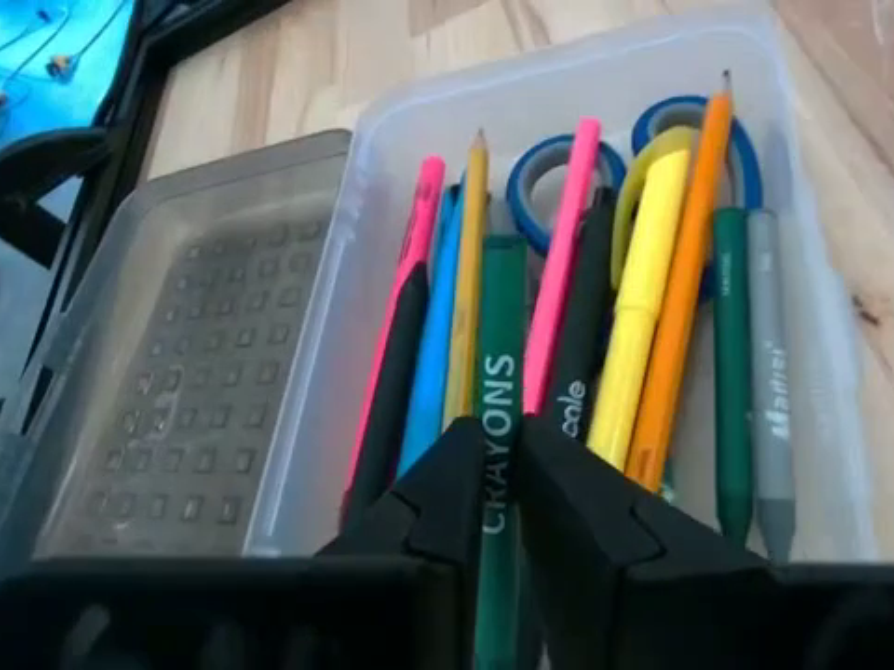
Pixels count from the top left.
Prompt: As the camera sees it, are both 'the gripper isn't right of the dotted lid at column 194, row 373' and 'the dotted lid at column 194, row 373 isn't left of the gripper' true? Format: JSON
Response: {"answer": "no"}

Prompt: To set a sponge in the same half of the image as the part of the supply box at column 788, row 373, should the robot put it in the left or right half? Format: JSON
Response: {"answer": "right"}

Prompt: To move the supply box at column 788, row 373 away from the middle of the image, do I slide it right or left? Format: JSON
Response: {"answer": "right"}

